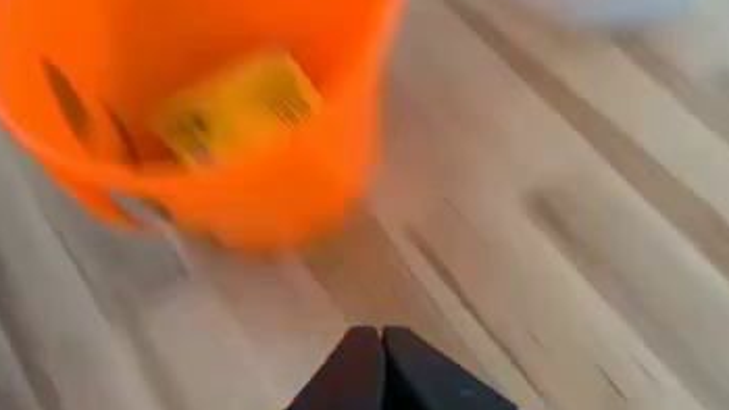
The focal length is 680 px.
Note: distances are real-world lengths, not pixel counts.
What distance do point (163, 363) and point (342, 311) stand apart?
82 mm

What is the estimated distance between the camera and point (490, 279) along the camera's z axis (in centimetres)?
28.9

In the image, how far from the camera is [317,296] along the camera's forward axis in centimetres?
29.4

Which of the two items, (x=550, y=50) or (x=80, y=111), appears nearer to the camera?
(x=80, y=111)

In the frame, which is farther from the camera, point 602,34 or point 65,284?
point 602,34

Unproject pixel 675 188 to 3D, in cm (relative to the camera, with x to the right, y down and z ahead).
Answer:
(13.2, -0.7, 29.7)

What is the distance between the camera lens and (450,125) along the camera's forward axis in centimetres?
31.9

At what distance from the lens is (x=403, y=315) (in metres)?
0.287

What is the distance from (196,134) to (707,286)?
22.8 cm

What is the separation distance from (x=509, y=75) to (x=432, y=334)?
0.129m

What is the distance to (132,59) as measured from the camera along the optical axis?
302 mm

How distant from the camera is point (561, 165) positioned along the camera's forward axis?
1.004 feet

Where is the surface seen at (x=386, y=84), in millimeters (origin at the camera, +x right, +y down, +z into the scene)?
(10, -58, 331)

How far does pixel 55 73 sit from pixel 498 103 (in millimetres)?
193

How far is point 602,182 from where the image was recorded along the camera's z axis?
11.85 inches

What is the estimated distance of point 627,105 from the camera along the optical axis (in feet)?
1.029

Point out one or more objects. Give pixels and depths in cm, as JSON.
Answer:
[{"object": "yellow packet", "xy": [234, 103], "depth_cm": 32.0}]

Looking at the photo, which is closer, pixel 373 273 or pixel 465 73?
pixel 373 273
